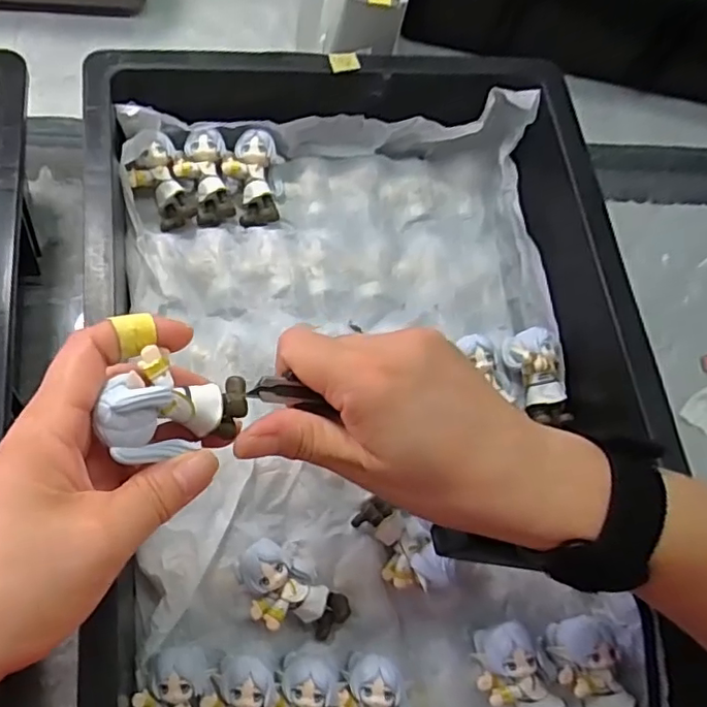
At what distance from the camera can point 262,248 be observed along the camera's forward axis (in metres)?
0.409

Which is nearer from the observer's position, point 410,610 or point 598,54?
point 410,610

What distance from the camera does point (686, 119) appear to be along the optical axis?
603 millimetres

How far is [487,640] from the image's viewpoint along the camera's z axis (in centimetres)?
32.2

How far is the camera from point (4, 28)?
1.564 ft

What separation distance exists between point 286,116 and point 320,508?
0.260 metres

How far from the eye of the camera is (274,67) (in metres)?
0.404

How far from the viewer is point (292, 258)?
412 millimetres

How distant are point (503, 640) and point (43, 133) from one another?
0.466m

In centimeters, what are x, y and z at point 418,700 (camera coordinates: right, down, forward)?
(3.4, 18.8, 30.9)

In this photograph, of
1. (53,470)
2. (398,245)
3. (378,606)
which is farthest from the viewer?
(398,245)

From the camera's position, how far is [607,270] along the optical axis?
0.398 metres

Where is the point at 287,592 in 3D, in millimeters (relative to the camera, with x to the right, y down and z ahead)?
(-35, 126, 294)

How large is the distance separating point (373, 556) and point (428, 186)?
0.273 m

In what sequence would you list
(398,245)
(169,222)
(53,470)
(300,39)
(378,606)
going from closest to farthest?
1. (53,470)
2. (378,606)
3. (169,222)
4. (398,245)
5. (300,39)

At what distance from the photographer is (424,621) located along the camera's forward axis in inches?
13.08

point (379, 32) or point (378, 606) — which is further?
point (379, 32)

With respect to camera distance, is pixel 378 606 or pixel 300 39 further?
pixel 300 39

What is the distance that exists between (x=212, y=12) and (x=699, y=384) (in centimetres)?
48.1

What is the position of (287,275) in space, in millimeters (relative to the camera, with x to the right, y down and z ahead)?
(-48, -49, 405)

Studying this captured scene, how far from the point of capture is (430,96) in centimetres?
44.2

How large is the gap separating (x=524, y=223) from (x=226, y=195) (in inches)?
7.91

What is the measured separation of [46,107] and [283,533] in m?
0.379
